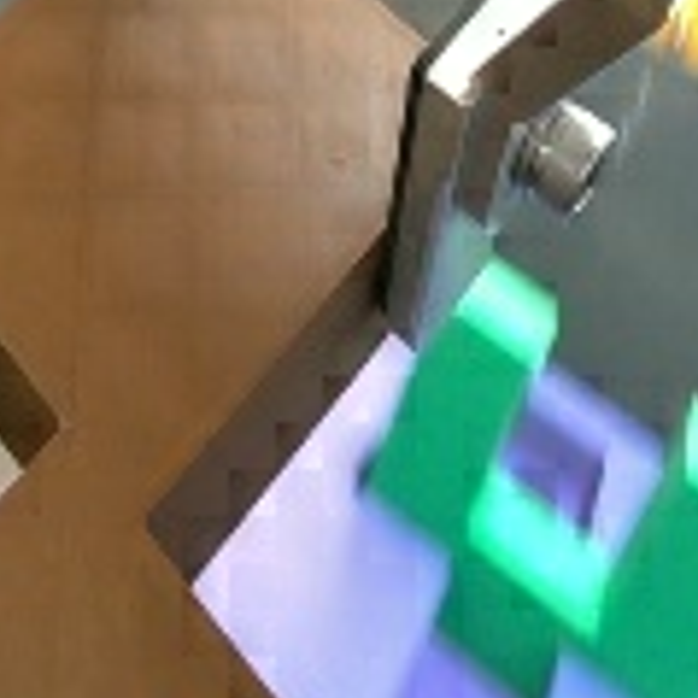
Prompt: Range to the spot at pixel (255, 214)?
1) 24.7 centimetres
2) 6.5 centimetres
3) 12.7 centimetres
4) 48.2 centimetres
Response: 3

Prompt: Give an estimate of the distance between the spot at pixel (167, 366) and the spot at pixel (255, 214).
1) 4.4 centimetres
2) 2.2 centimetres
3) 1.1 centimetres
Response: 2

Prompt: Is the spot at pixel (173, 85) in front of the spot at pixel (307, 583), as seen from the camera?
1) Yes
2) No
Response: 1

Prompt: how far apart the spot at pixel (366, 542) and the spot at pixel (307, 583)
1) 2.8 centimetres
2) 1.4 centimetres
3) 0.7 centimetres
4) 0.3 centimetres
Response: 1

